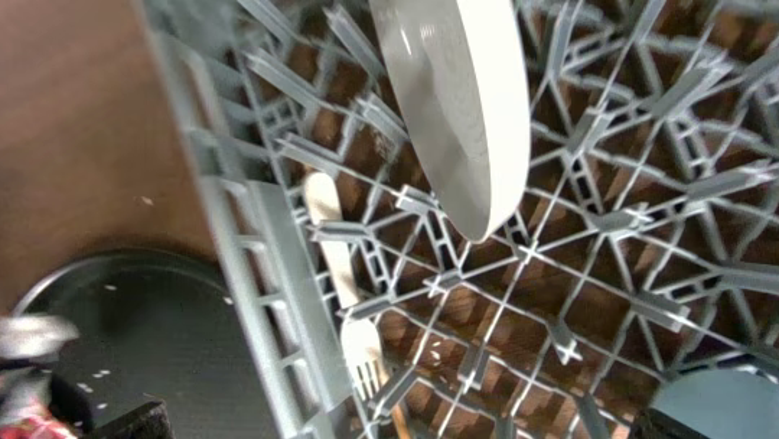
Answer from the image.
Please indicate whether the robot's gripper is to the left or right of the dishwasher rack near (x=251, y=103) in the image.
right

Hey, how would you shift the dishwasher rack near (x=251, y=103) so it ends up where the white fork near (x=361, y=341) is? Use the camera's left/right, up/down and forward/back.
right: 8.5 cm, down: 17.7 cm, back: 2.3 cm

